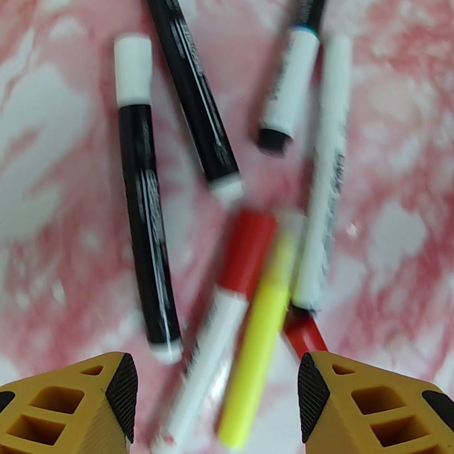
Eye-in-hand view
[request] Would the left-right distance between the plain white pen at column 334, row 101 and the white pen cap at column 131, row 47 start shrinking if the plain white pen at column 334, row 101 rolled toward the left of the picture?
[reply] yes
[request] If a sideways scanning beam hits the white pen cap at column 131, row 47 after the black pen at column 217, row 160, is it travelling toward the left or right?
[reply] left
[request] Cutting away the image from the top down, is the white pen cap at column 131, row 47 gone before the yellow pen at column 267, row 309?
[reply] yes
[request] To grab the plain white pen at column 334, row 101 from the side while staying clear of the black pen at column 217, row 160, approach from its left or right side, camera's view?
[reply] right
